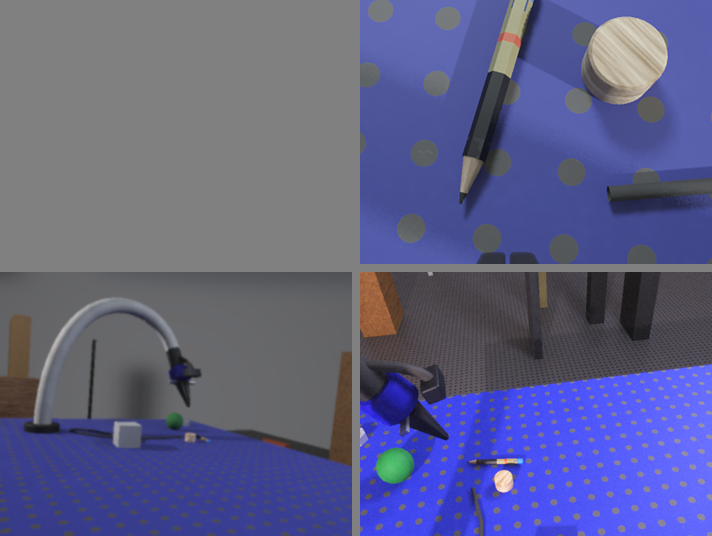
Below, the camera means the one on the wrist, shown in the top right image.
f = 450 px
How far is the pencil at column 497, row 81 from me, looking through this camera?
A. 17.3 centimeters
B. 9.5 centimeters
C. 56.9 centimeters
D. 31.3 centimeters

A.

What is the distance between the camera and the cylinder at column 623, row 60?
A. 33.7 centimeters
B. 8.0 centimeters
C. 69.1 centimeters
D. 16.4 centimeters

D.

How far is pixel column 538, row 116 from me, looking through this camera?
A. 18.0 centimeters
B. 32.4 centimeters
C. 58.7 centimeters
D. 9.9 centimeters

A.

Could you estimate how far pixel column 647, row 255 is from the camera?
A. 26.5 centimeters
B. 17.1 centimeters

B.

Looking at this photo, what's the depth of pixel column 407, row 207?
A. 51.0 centimeters
B. 24.5 centimeters
C. 17.0 centimeters
D. 35.3 centimeters

C.

What's the distance to pixel column 472, row 78 from the camera position?
A. 87.1 centimeters
B. 190.9 centimeters
C. 39.8 centimeters
D. 18.1 centimeters

D.

